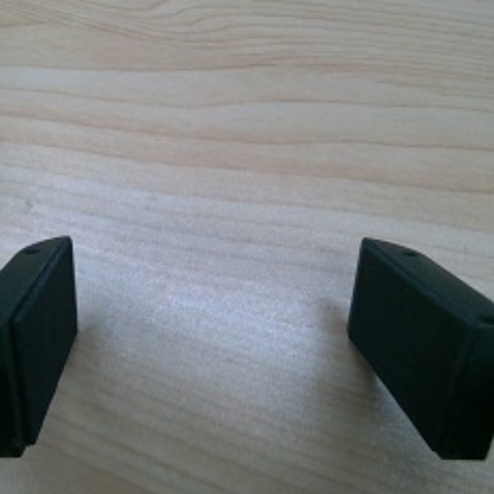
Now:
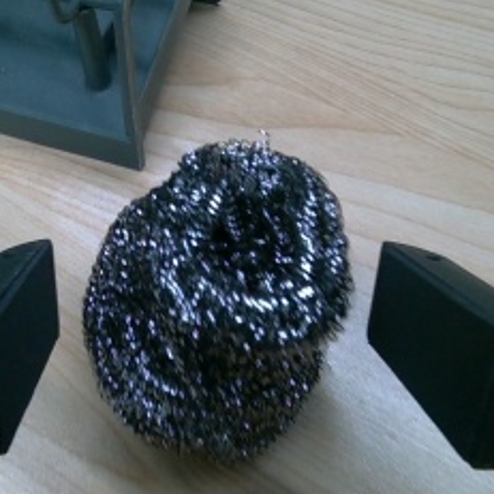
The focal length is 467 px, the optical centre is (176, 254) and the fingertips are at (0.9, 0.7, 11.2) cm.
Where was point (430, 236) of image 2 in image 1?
[61, 100]
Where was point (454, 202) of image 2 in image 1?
[87, 68]
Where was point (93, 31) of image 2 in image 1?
out of view
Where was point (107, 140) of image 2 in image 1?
out of view
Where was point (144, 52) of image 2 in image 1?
out of view
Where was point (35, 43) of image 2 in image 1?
out of view
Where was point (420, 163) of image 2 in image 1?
[59, 43]
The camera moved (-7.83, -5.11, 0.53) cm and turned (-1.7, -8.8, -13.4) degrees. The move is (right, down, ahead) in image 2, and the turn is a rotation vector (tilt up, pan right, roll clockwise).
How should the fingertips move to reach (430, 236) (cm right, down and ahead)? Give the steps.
Match in image 1: (61, 100)
Lens distortion: small
With the camera's turn undone = (61, 100) rotated by (1.7, 8.8, 13.4) degrees = (173, 74)
Disparity in x = 173 - 430 = -257 px
Pixels from centre = 173 - 176 = -3 px
Depth = (focal length · move right - pixels from centre · move ahead) / disparity = (467 · (-7.83) - (-3) · 0.53) / (-257) = (-3656.61 - (-1.59)) / (-257) = -3655.02 / (-257) = 14.2 cm
Right of the camera = (x - centre x) · depth / focal length = (430 - 176) · 14.2 / 467 = 7.7 cm
Down from the camera = (y - centre y) · depth / focal length = (236 - 254) · 14.2 / 467 = -0.5 cm
From the fingertips = (right, down, depth) - fingertips = (7.7, -0.5, 14.2) - (0.9, 0.7, 11.2) = (6.8, -1.2, 3.0) cm
Is that point where the fingertips would close? no
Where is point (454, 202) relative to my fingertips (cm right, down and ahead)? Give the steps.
Match in image 1: (87, 68)
Lens distortion: small
With the camera's turn undone = (87, 68) rotated by (1.7, 8.8, 13.4) degrees = (205, 46)
Disparity in x = 205 - 454 = -249 px
Pixels from centre = 205 - 176 = 29 px
Depth = (focal length · move right - pixels from centre · move ahead) / disparity = (467 · (-7.83) - 29 · 0.53) / (-249) = (-3656.61 - 15.37) / (-249) = -3671.98 / (-249) = 14.7 cm
Right of the camera = (x - centre x) · depth / focal length = (454 - 176) · 14.7 / 467 = 8.8 cm
Down from the camera = (y - centre y) · depth / focal length = (202 - 254) · 14.7 / 467 = -1.6 cm
From the fingertips = (right, down, depth) - fingertips = (8.8, -1.6, 14.7) - (0.9, 0.7, 11.2) = (7.9, -2.3, 3.5) cm
Is that point where the fingertips would close? no
